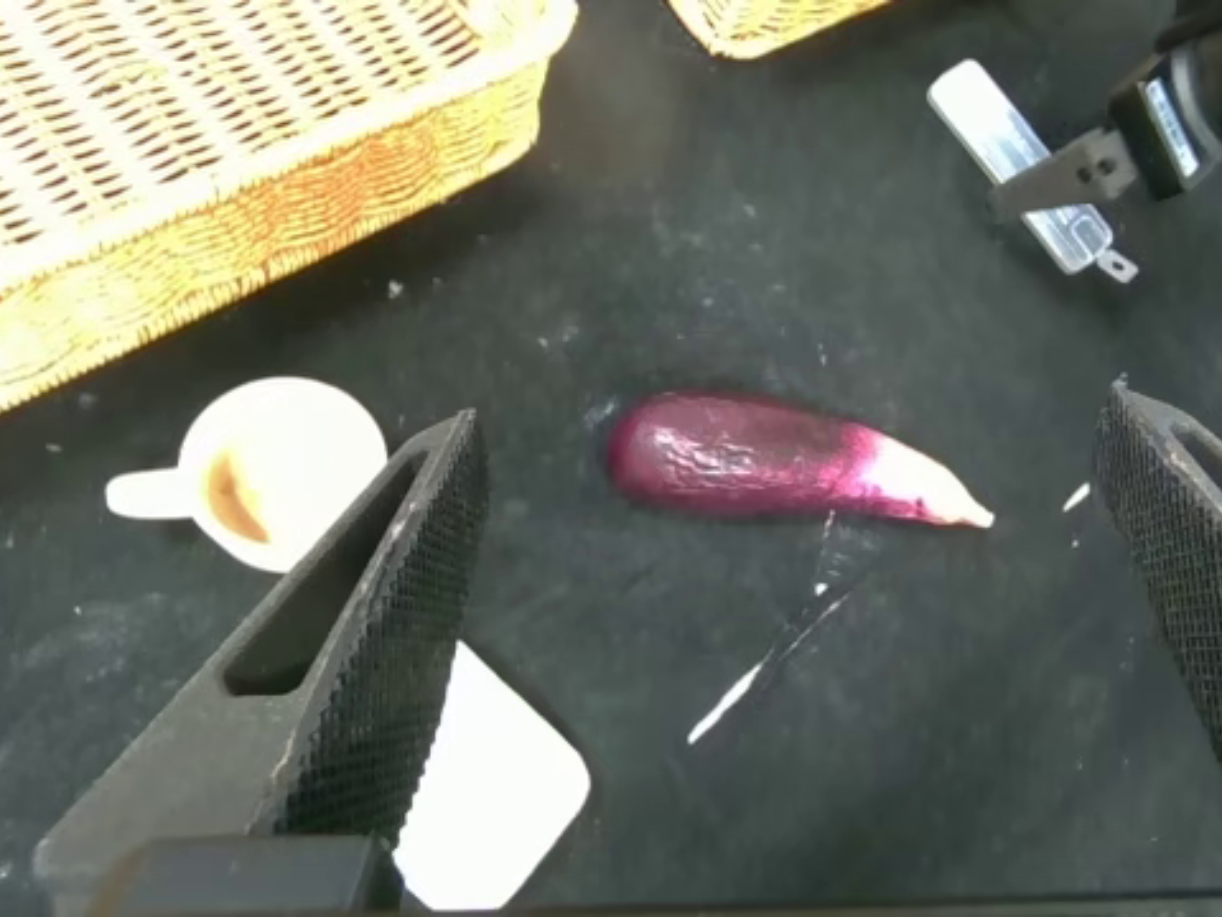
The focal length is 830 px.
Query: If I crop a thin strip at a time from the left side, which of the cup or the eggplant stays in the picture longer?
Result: the eggplant
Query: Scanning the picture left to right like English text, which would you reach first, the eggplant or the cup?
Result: the cup
